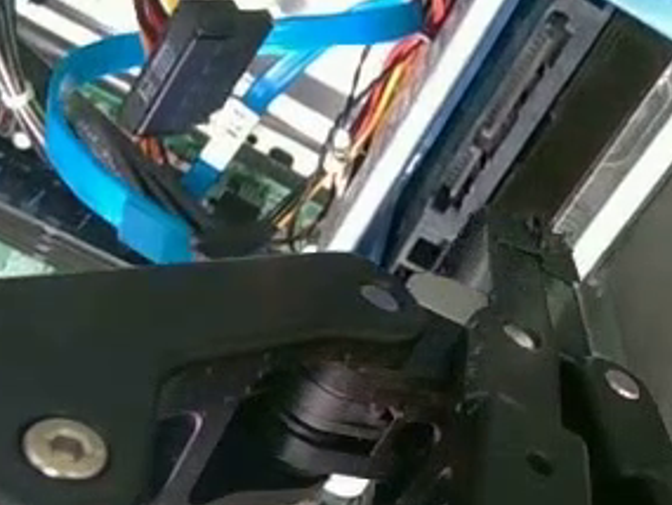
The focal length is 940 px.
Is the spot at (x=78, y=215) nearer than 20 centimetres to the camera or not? No.
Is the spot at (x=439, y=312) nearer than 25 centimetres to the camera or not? Yes.
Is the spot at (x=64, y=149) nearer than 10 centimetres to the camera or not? No.
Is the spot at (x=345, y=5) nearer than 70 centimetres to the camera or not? Yes.
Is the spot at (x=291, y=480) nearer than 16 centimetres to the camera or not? Yes.
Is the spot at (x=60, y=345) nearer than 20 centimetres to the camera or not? Yes.
